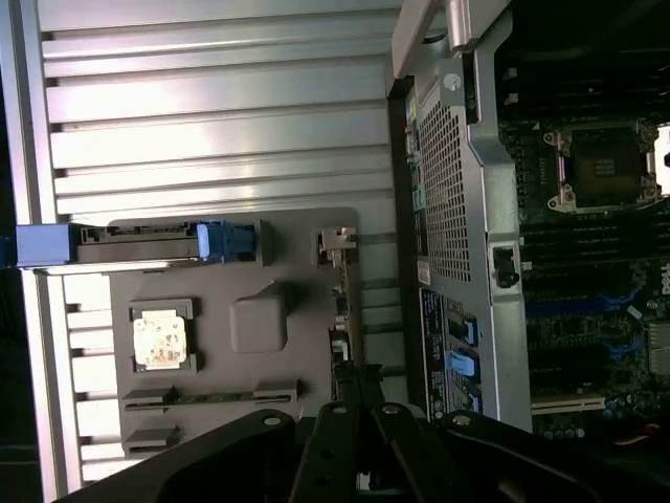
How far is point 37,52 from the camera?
0.359 meters

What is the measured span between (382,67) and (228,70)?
0.443ft

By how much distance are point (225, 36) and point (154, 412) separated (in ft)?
1.069

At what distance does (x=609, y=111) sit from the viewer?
0.346 meters

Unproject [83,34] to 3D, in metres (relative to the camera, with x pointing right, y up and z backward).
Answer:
(-0.221, 0.196, -0.360)

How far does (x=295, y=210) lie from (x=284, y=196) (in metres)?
0.017

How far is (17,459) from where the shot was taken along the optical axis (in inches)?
47.82

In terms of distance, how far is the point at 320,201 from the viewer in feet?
1.199

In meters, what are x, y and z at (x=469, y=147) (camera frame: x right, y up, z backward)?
(0.069, 0.056, -0.209)

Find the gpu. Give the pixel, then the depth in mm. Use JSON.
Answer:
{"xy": [343, 314], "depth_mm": 291}

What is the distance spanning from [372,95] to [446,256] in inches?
6.80

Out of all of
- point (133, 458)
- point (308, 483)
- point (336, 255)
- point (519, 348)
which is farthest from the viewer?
point (133, 458)

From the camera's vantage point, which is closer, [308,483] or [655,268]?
[308,483]

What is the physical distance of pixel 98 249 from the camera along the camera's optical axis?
0.209 m

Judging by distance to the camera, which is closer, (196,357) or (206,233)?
(206,233)

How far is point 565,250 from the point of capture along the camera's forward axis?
1.141 ft

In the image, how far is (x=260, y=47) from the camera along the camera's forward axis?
1.178 ft

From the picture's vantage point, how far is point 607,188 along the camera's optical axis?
34.7 centimetres
